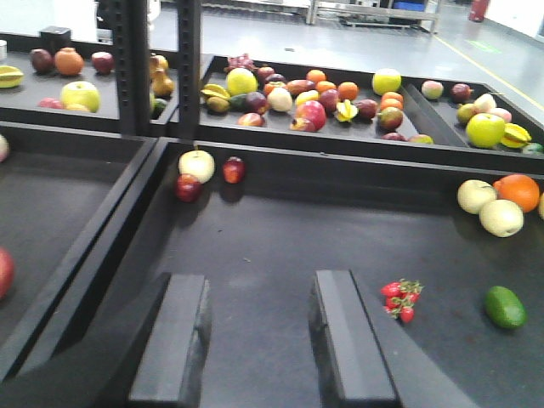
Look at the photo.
The spot at pixel (478,161) sits 44.1 inches from the camera.
The photo places the spot at pixel (160,368) at a depth of 3.2 inches.
distance from the spot at pixel (49,189) to the spot at pixel (160,368) is roughly 36.5 inches
The spot at pixel (246,191) lies at roughly 38.4 inches from the camera.
